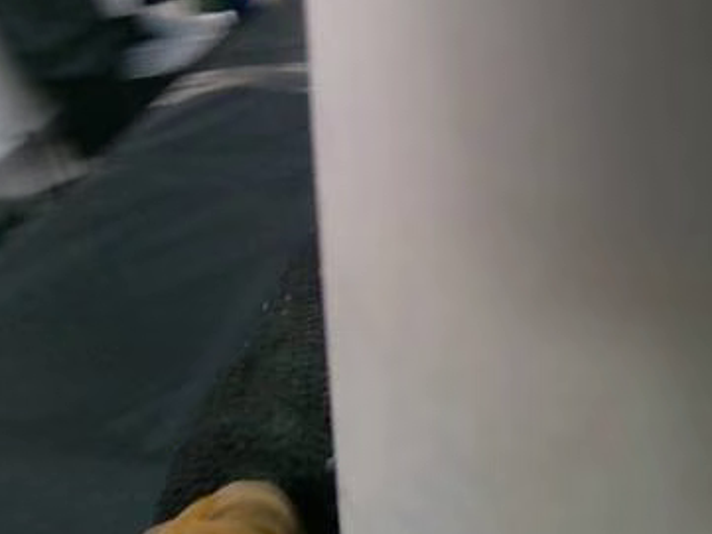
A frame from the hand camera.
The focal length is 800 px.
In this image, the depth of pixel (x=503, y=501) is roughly 5.9 centimetres.
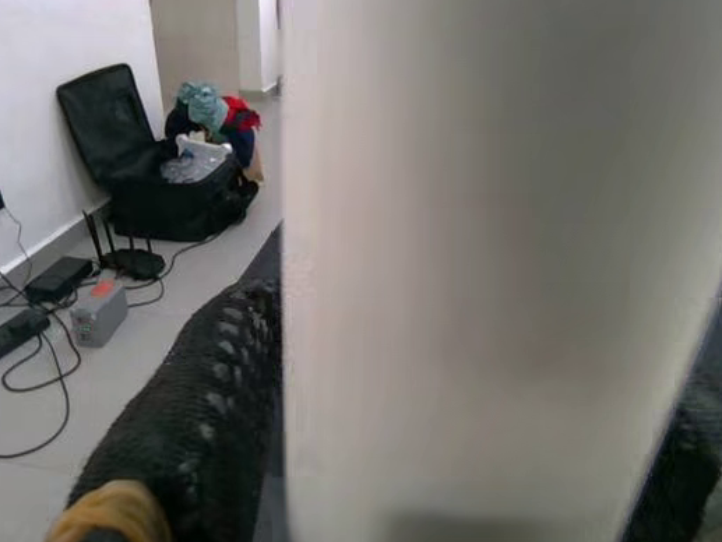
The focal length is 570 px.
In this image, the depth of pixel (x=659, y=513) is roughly 6.4 centimetres.
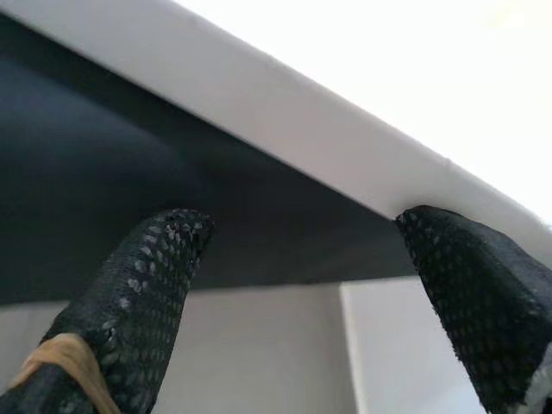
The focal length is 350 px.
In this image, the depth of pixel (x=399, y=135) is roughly 8.0 centimetres.
